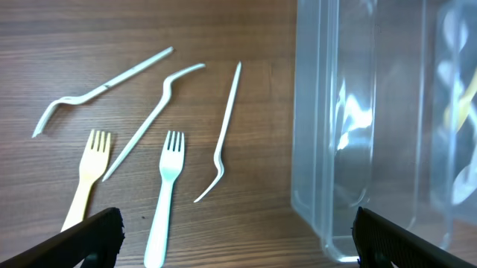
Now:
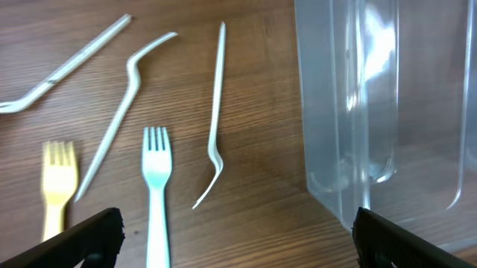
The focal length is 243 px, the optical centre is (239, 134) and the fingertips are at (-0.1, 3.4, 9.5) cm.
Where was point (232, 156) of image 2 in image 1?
[232, 165]
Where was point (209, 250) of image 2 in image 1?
[201, 245]
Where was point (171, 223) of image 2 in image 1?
[173, 215]
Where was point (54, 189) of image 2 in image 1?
[88, 169]
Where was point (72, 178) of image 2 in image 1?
[103, 162]
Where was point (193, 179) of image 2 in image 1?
[198, 179]
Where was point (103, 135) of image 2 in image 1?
[134, 132]
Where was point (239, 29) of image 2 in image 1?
[251, 68]
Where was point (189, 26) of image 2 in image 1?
[214, 61]
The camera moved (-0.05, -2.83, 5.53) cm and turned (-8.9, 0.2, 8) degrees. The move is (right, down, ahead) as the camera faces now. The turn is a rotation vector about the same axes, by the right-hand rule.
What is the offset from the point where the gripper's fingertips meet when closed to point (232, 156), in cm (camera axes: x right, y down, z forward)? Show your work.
In image 1: (232, 165)
Lens distortion: small
Without the rotation = (232, 165) rotated by (8.9, -0.2, -8) degrees = (233, 128)
Shift in y = 128 - 156 = -28 px
Pixels from centre = 128 - 134 = -6 px
Depth = (focal length * move down - pixels from centre * move ahead) / shift = (243 * (-2.83) - (-6) * 5.53) / (-28) = (-687.69 - (-33.18)) / (-28) = -654.51 / (-28) = 23.4 cm
Right of the camera = (x - centre x) * depth / focal length = (232 - 239) * 23.4 / 243 = -0.7 cm
Down from the camera = (y - centre y) * depth / focal length = (156 - 134) * 23.4 / 243 = 2.1 cm
Offset = (right, down, depth) - fingertips = (-0.7, 2.1, 23.4) - (-0.1, 3.4, 9.5) = (-0.6, -1.3, 13.9) cm
Is that point where the fingertips would close? no
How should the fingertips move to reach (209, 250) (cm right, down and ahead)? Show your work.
In image 1: (201, 245)
Lens distortion: small
Without the rotation = (201, 245) rotated by (8.9, -0.2, -8) degrees = (215, 206)
Shift in y = 206 - 250 = -44 px
Pixels from centre = 206 - 134 = 72 px
Depth = (focal length * move down - pixels from centre * move ahead) / shift = (243 * (-2.83) - 72 * 5.53) / (-44) = (-687.69 - 398.16) / (-44) = -1085.85 / (-44) = 24.7 cm
Right of the camera = (x - centre x) * depth / focal length = (209 - 239) * 24.7 / 243 = -3.0 cm
Down from the camera = (y - centre y) * depth / focal length = (250 - 134) * 24.7 / 243 = 11.8 cm
Offset = (right, down, depth) - fingertips = (-3.0, 11.8, 24.7) - (-0.1, 3.4, 9.5) = (-2.9, 8.4, 15.2) cm
Is that point where the fingertips would close? no
